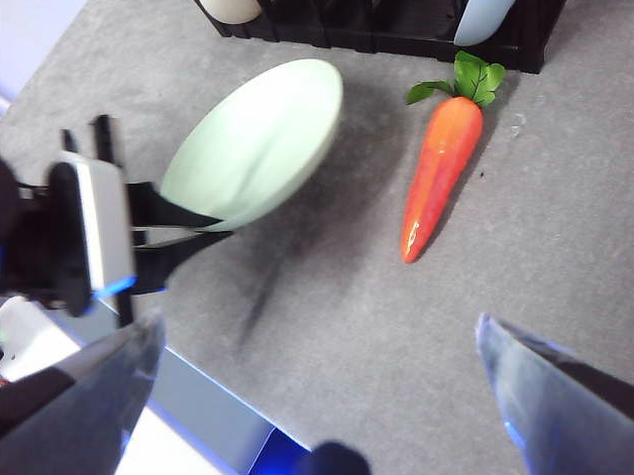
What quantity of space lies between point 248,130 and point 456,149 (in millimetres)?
204

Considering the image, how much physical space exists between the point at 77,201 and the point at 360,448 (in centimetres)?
24.6

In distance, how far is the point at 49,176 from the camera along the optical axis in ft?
0.85

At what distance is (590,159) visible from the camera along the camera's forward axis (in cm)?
34.1

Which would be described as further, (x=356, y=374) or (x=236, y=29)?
(x=236, y=29)

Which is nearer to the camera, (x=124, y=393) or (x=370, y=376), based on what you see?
(x=124, y=393)

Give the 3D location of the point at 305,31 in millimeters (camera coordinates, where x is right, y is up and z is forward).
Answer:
(-13, 228, 506)

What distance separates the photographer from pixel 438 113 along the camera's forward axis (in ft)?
1.23

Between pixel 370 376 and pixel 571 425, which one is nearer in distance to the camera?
pixel 571 425

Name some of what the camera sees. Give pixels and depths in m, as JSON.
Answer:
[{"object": "orange-red toy carrot", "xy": [437, 173], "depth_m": 0.361}]

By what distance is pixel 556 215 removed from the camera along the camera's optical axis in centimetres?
33.4

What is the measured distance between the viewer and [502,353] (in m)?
0.12

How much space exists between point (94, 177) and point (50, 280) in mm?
71

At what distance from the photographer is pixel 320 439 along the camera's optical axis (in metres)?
0.34

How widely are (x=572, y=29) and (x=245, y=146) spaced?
31.1 centimetres

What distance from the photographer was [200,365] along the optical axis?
0.41m

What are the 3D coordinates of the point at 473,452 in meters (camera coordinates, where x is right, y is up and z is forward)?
(0.102, -0.140, 0.297)

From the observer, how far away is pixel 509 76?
39.9 cm
